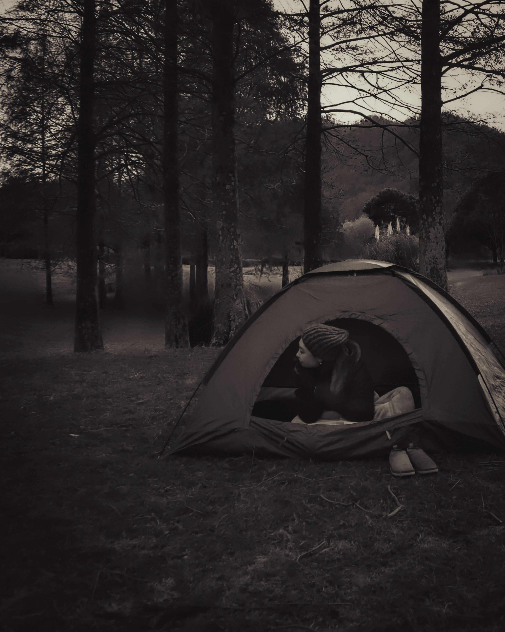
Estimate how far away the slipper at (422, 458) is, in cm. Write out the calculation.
Edge pixels: (409, 444), (437, 472)
Actual size across the line of sight ~ 28.2 cm
Size in pixels = sqrt((437 - 409)**2 + (472 - 444)**2) = 40 px
Focal length ~ 490 px
Depth = focal length * actual size / size in pixels = 490 * 28.2 / 40 = 345.4 cm
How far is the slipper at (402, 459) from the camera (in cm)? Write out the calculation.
Edge pixels: (393, 445), (407, 476)
Actual size across the line of sight ~ 23.6 cm
Size in pixels = sqrt((407 - 393)**2 + (476 - 445)**2) = 34 px
Depth = focal length * actual size / size in pixels = 490 * 23.6 / 34 = 340.1 cm
